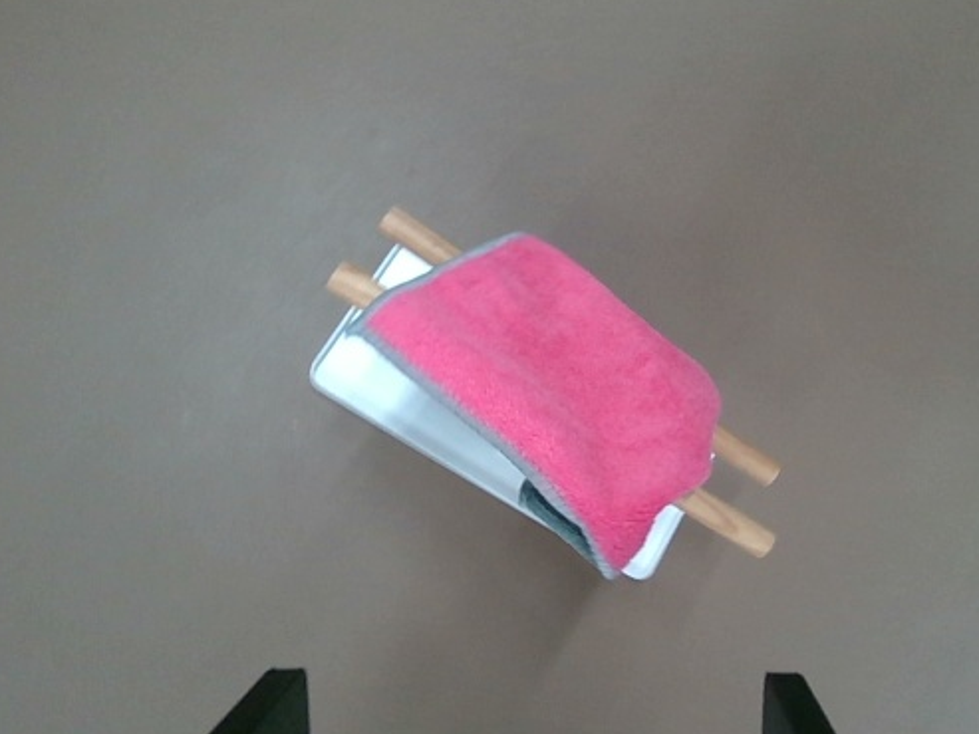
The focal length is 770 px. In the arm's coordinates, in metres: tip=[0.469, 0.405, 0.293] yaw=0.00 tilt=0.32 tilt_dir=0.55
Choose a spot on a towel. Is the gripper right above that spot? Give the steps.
Towel: pixel (509, 334)
Going straight down, the gripper lands at: (435, 538)
Offset right in the image ≈ 0.024 m
Offset up in the image ≈ 0.104 m
Image right, in the arm's axes = (cos(yaw), sin(yaw)) = (cos(0.00), sin(0.00)) = (1.000, 0.000)
Image up, in the arm's axes = (-sin(yaw), cos(yaw)) = (0.000, 1.000)
Move = offset right × image right + offset up × image up = 0.024 × (1.000, 0.000) + 0.104 × (0.000, 1.000) = (0.024, 0.104) m
Target = tip + move = (0.469, 0.405) + (0.024, 0.104) = (0.493, 0.509) m
Distance to move = √(0.024² + 0.104²) = 0.107 m
Lined up (within 0.02 m)? 0.107 ≥ 0.02, so no
